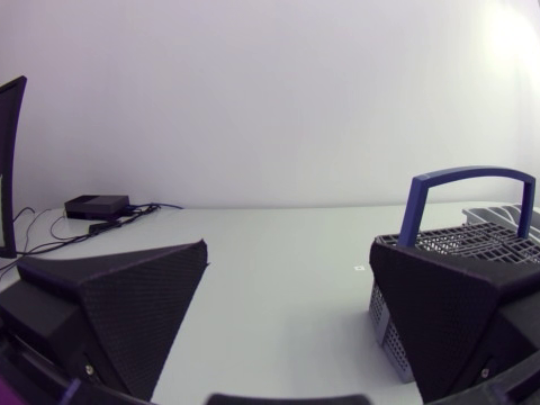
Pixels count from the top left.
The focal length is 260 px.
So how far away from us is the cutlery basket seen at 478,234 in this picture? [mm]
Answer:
256mm
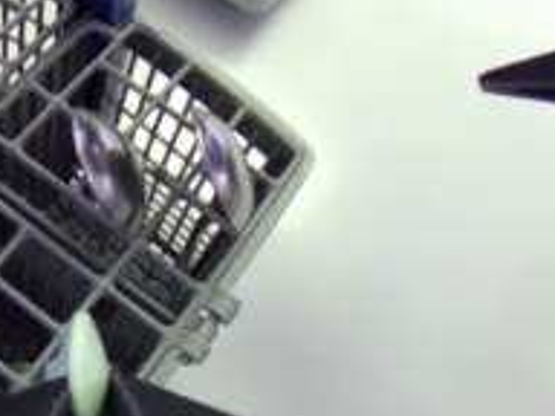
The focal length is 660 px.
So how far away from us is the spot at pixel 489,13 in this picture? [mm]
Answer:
425mm
